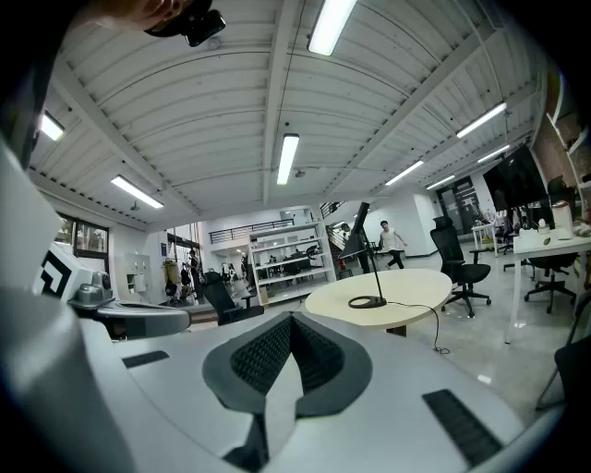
Which has the larger depth value, pixel <202, 213> or pixel <389, 132>?
(1) pixel <202, 213>
(2) pixel <389, 132>
1

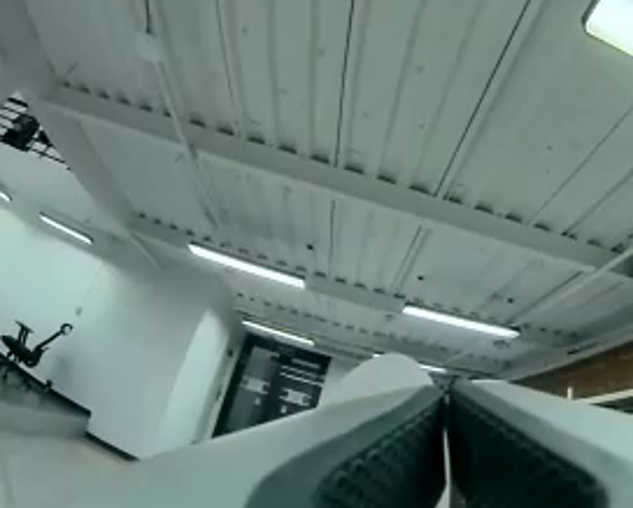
Which has the larger depth value, pixel <210, 406> or pixel <352, 269>?
(1) pixel <352, 269>
(2) pixel <210, 406>
2

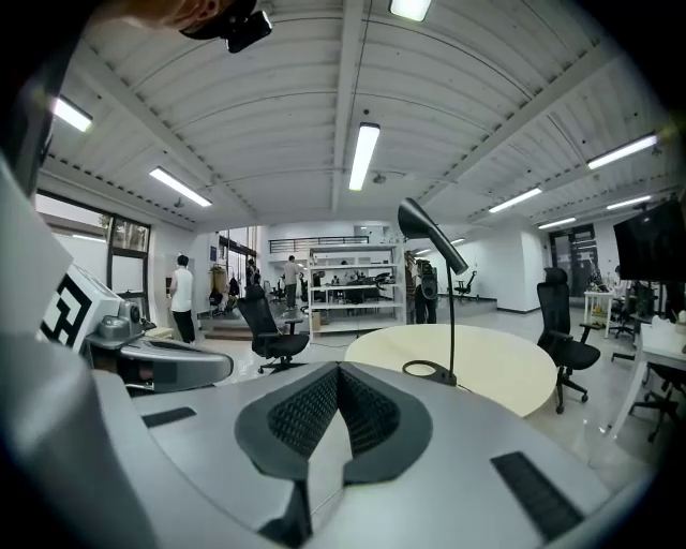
Which has the larger depth value, pixel <202, 343> or pixel <196, 320>?
(1) pixel <202, 343>
(2) pixel <196, 320>
2

